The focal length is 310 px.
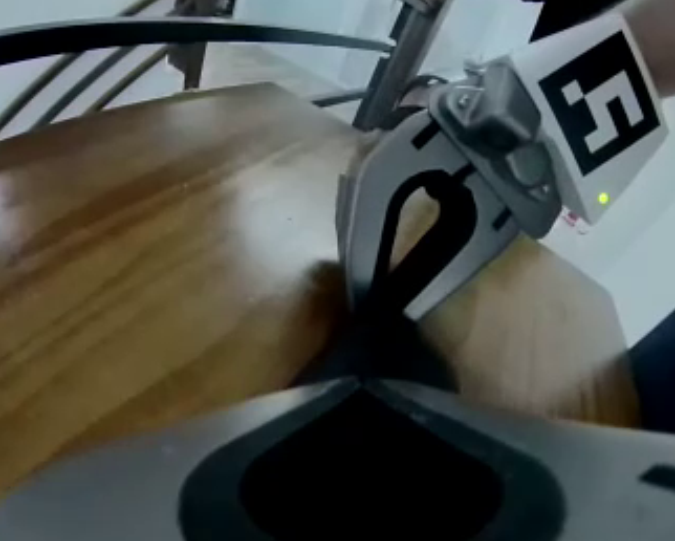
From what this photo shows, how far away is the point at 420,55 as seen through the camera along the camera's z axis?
1.120m

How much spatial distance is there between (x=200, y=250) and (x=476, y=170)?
0.541 feet

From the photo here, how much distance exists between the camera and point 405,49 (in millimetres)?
1013

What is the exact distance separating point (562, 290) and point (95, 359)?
38.8cm

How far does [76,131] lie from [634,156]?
0.391m

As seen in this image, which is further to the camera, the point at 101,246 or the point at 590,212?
the point at 101,246

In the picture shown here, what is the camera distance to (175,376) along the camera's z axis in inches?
5.36

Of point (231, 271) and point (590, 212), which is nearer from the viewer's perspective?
point (590, 212)

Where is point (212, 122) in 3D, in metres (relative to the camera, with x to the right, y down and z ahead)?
(-0.129, -0.148, 0.289)

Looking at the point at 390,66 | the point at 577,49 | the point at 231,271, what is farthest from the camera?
the point at 390,66

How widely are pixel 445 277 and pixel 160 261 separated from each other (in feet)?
0.526

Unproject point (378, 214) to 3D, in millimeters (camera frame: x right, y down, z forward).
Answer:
(20, -27, 151)

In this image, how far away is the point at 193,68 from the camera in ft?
5.959

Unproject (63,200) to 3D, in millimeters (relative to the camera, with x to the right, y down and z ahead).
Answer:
(-181, -41, 169)

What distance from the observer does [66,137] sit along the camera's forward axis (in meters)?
0.204

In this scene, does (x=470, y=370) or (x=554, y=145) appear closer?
(x=554, y=145)

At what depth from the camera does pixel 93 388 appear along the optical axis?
0.118 m

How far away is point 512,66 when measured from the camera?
105mm

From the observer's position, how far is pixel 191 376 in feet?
0.456

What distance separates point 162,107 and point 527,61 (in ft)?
1.074

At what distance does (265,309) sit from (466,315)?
14.4 centimetres

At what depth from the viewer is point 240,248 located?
0.198m

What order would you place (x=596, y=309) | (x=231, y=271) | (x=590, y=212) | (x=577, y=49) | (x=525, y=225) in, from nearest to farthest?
(x=577, y=49) < (x=590, y=212) < (x=525, y=225) < (x=231, y=271) < (x=596, y=309)
